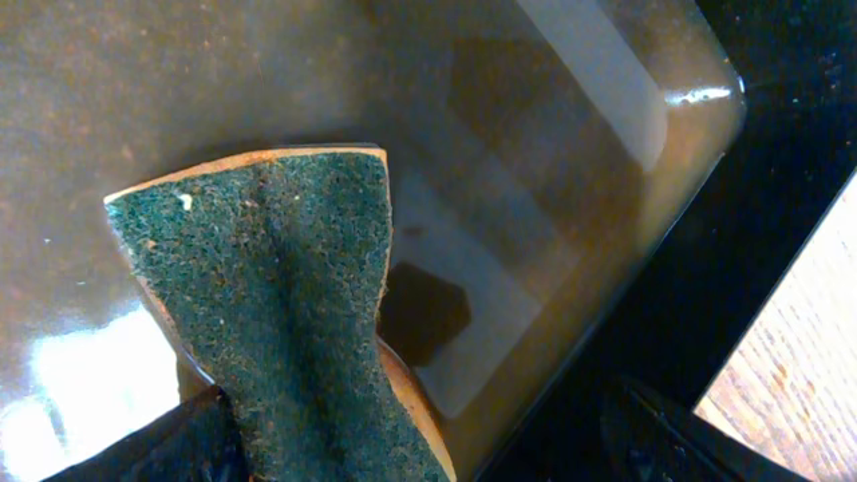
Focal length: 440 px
Compute the up-down displacement of the rectangular pan at (516, 255) from the gripper's pointing axis in the gripper's own frame. In cm, please. Reply in plain English.
Answer: On the wrist cam picture, the rectangular pan at (516, 255) is away from where the fingers aim, vertically, by 1 cm up.
What left/right and up/down correction puts the green-topped orange sponge at (283, 308) dead ahead of the jaws (cm)? Reply in plain English.
Answer: In its own frame, the gripper should go toward the green-topped orange sponge at (283, 308) by 3 cm left and 2 cm up.
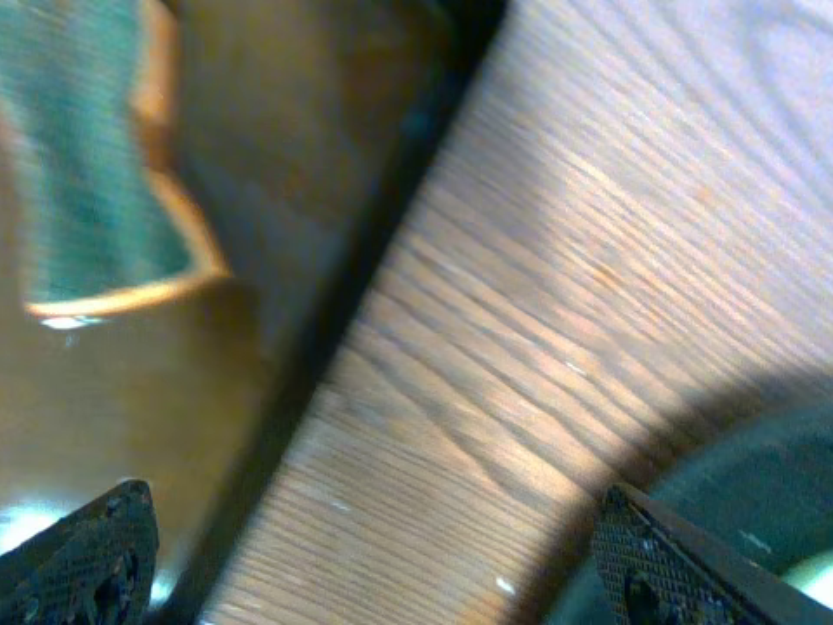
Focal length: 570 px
Compute the up-down displacement of the green sponge at (78, 174) from the gripper's pointing axis in the gripper's own frame. In cm, please. Reply in plain English.
Answer: On the wrist cam picture, the green sponge at (78, 174) is away from where the fingers aim, vertically, by 4 cm up.
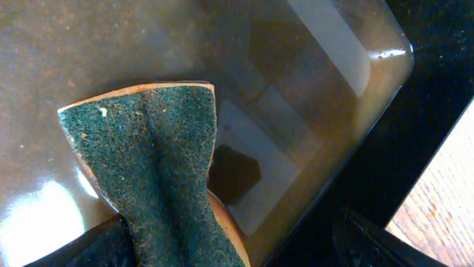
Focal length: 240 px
Compute the up-down displacement of the green-and-orange sponge at (148, 155) from the gripper's pointing axis in the gripper's own frame. In cm, please. Reply in plain English.
Answer: On the wrist cam picture, the green-and-orange sponge at (148, 155) is away from where the fingers aim, vertically, by 3 cm up.
